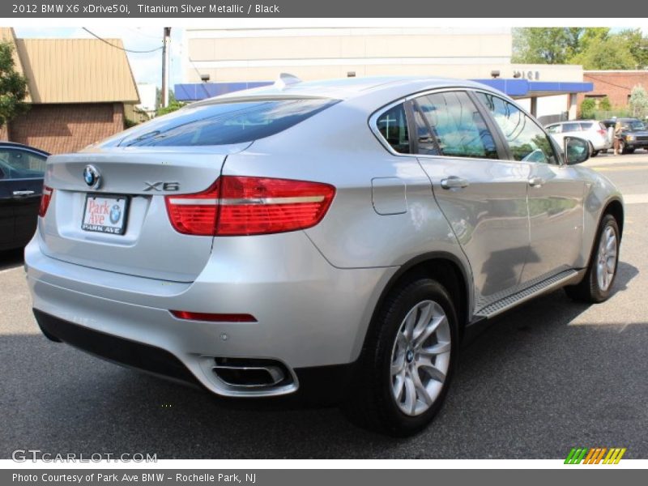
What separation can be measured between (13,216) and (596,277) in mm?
6354

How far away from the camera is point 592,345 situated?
4.32 m

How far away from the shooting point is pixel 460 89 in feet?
12.4

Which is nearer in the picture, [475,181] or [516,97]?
[475,181]

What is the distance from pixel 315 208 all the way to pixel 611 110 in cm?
6055

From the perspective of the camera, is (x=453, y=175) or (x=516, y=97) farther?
(x=516, y=97)

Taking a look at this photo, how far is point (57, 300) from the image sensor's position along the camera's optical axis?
297 cm

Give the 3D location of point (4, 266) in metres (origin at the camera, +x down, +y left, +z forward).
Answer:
(0.28, 3.90, 7.51)

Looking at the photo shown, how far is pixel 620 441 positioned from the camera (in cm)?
300

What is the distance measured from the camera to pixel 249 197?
7.95 ft

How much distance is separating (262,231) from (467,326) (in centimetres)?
155

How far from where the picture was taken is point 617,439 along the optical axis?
119 inches

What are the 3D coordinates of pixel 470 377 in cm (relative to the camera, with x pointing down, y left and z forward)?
(83, -91, 381)

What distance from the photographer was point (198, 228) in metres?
2.47

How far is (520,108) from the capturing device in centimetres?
430

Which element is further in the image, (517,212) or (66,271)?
(517,212)

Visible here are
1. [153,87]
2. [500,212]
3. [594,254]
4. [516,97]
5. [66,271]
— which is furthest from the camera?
[153,87]

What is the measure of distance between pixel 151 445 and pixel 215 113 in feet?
5.75

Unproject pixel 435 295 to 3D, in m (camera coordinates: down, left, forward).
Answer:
(0.26, -0.55, 3.05)

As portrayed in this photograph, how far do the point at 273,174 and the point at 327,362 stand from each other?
32.0 inches

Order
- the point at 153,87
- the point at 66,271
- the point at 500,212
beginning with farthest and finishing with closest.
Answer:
the point at 153,87, the point at 500,212, the point at 66,271

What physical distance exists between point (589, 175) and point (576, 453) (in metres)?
2.67

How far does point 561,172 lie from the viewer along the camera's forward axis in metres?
4.43
